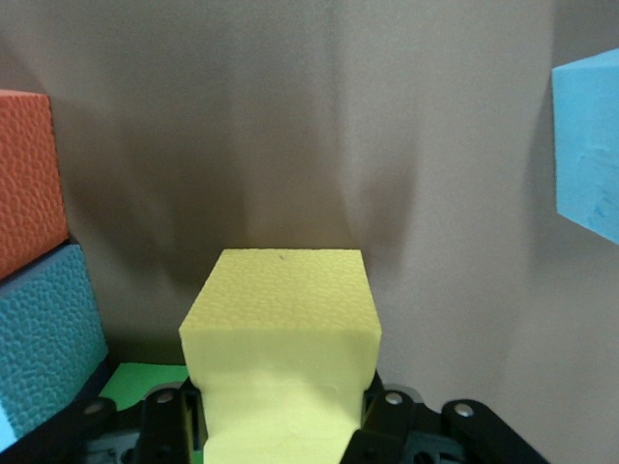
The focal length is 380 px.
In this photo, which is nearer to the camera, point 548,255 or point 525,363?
point 548,255

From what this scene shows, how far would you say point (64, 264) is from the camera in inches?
6.12

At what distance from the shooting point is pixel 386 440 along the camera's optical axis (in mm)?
88

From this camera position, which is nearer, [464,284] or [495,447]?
[495,447]

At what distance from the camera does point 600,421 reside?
0.671 feet

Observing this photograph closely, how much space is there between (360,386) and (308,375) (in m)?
0.017

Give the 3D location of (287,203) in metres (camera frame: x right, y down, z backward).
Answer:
(-0.010, -0.014, -0.158)

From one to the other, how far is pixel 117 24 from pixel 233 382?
0.131 metres

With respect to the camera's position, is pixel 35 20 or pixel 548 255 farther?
pixel 548 255

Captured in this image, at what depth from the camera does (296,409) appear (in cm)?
12.1

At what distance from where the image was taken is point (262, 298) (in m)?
0.126

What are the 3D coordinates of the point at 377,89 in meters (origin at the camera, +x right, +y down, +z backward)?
(0.025, -0.056, -0.141)

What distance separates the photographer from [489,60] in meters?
0.137

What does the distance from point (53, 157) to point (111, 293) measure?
6.5cm

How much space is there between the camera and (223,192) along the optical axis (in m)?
0.156

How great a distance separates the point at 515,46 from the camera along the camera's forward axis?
136mm

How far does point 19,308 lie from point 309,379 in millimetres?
107

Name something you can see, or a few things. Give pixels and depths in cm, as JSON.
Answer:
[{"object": "yellow cube", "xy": [280, 333], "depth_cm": 11.1}]
